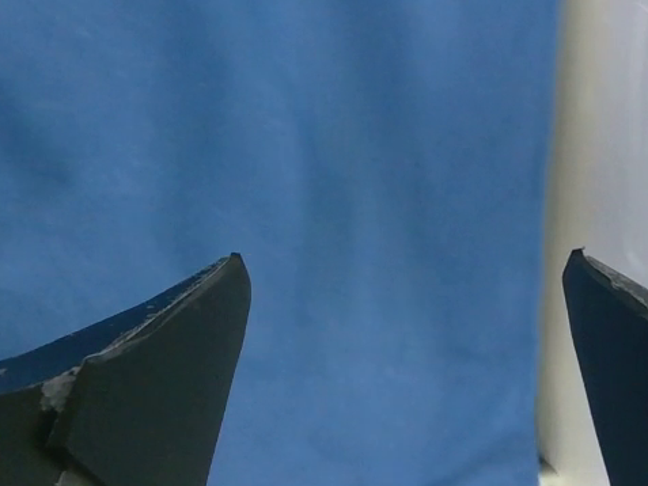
Hey, is the hand aimed at the cloth near 184,68 to within about 50 mm?

no

Tool tip moves 60 mm along its heading. Still short of the cloth near 184,68 afterwards?

yes

